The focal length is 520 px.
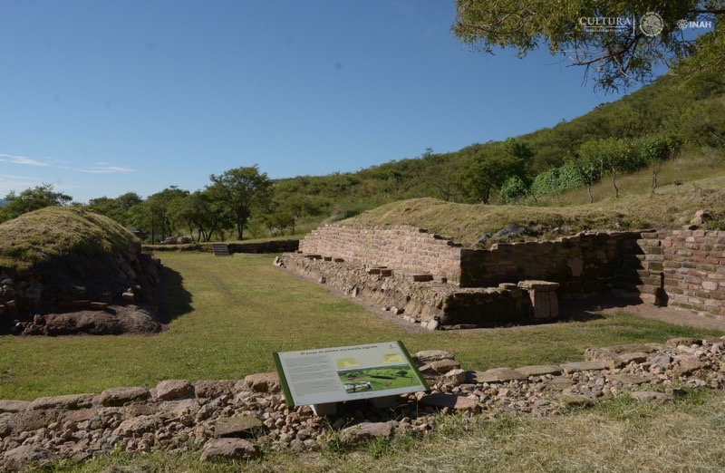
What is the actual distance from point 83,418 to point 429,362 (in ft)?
11.6

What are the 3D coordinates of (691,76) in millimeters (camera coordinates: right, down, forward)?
(5268, -2565, 8383)

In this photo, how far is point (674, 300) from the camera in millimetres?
10422

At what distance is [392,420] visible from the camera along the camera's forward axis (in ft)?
14.0

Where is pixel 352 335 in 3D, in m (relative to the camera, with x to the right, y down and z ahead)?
(-0.18, 1.73, 9.11)

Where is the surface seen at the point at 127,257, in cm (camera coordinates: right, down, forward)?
(-664, 60, 1476)

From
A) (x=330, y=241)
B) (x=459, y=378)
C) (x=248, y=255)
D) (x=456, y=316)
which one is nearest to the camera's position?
(x=459, y=378)

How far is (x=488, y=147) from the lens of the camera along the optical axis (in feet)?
198

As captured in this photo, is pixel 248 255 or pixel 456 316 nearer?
pixel 456 316

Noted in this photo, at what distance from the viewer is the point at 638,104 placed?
46219 mm

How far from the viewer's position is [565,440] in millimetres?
3754

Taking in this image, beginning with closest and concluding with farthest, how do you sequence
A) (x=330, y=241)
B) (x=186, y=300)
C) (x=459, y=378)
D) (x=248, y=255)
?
(x=459, y=378)
(x=186, y=300)
(x=330, y=241)
(x=248, y=255)

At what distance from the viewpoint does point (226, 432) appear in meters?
4.09

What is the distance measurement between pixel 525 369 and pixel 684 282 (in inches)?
251

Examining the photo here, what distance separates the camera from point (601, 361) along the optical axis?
20.5 feet

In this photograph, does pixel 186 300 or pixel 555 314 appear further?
pixel 186 300

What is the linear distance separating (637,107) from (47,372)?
4929cm

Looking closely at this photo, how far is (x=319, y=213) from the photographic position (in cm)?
4238

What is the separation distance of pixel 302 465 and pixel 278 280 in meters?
14.2

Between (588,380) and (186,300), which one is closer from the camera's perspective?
(588,380)

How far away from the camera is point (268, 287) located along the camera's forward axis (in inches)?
621

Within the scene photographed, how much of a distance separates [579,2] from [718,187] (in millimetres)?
10124

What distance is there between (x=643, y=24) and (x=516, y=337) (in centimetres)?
505
